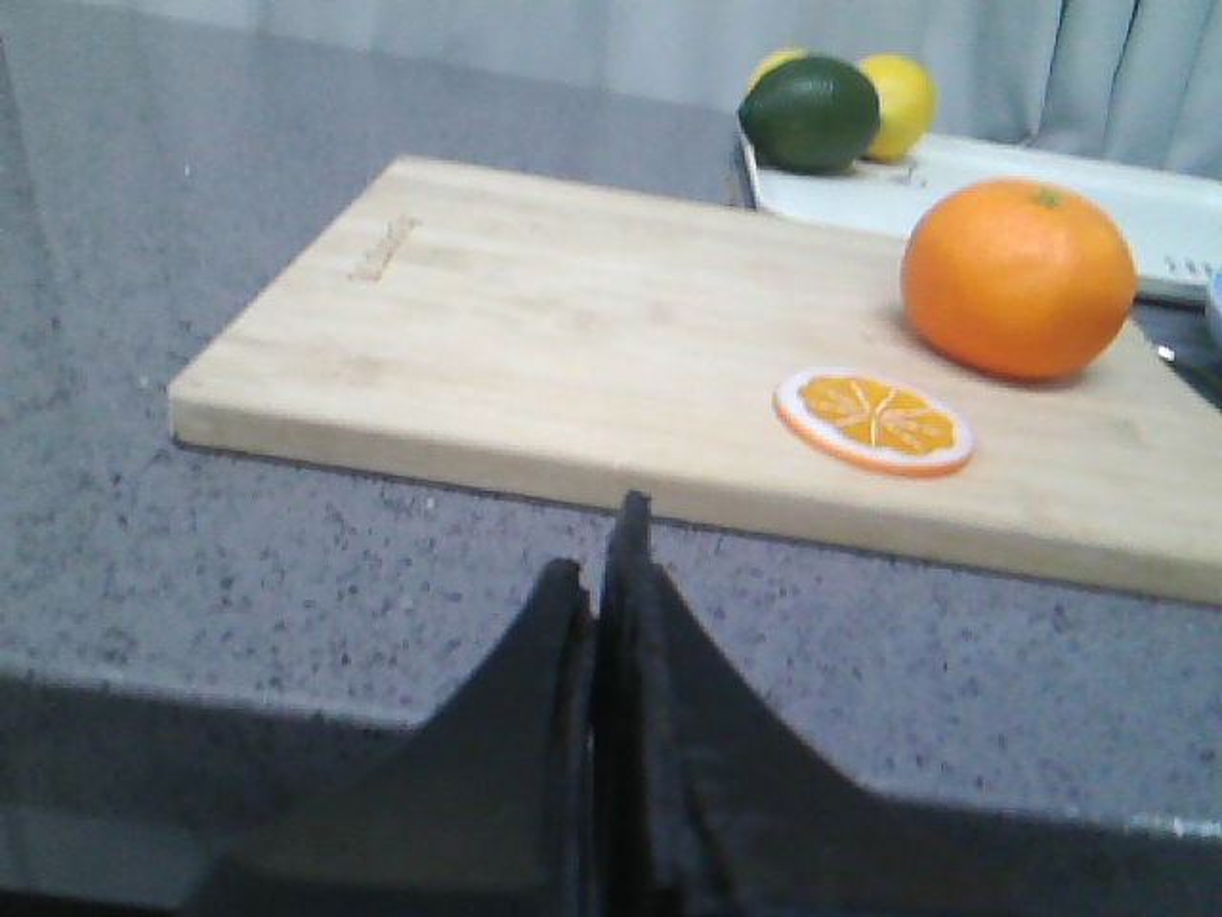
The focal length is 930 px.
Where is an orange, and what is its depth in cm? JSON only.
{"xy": [1020, 276], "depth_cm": 30.4}
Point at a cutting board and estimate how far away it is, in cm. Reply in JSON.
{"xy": [489, 329], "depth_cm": 30.3}
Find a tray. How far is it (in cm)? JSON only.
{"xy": [1169, 214], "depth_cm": 63.6}
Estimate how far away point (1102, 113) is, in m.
0.736
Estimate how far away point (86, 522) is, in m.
0.220
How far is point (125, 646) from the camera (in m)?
0.190
